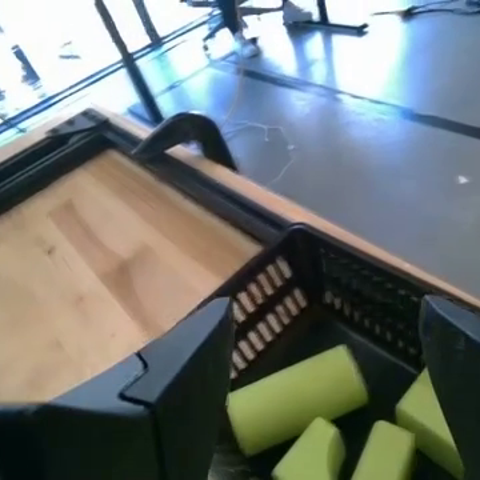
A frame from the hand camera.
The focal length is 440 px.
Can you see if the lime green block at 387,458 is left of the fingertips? No.
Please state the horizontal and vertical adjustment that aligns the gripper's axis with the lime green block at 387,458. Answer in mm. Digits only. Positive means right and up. [25, -77]
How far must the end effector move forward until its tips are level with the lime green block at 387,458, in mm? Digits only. 27
